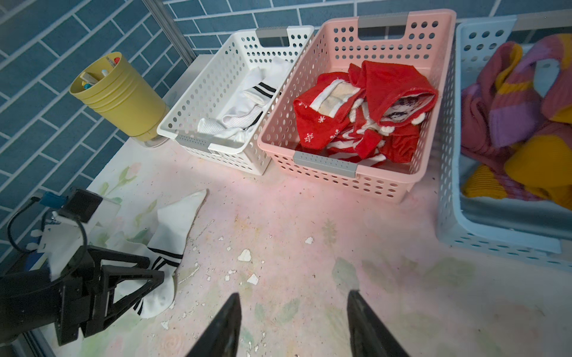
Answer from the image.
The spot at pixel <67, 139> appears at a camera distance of 489 mm.
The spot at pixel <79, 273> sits 215 mm from the camera.
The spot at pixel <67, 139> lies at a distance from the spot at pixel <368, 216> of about 699 mm.
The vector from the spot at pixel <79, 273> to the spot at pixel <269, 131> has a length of 271 mm.
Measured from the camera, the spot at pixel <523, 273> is 214 mm away.
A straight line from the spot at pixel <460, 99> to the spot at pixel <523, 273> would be 189 mm long.
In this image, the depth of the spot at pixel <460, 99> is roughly 232 mm.
